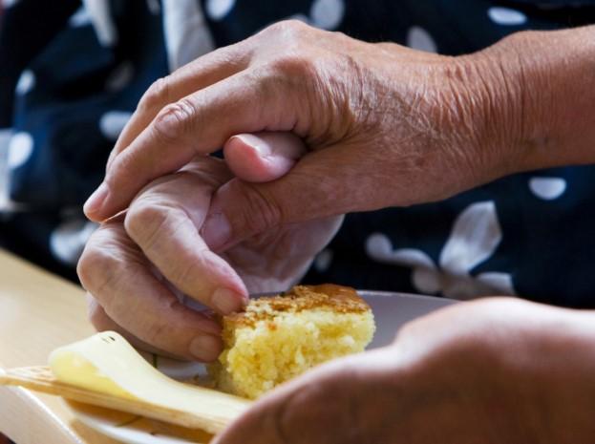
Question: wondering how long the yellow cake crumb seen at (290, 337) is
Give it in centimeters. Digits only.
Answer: 6.0

